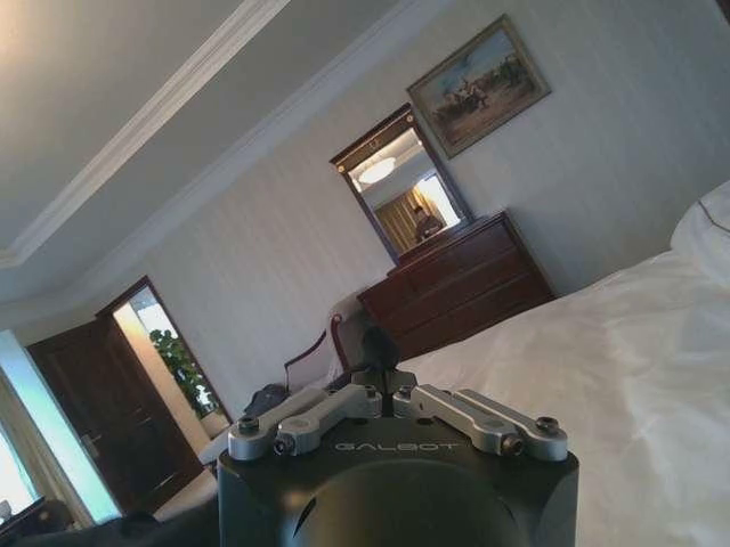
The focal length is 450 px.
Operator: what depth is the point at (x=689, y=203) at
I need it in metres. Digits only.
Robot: 2.78
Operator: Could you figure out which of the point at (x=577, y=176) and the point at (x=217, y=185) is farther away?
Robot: point at (x=217, y=185)
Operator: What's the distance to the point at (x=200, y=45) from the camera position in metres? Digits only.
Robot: 2.55
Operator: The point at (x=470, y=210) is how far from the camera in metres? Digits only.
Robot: 3.28
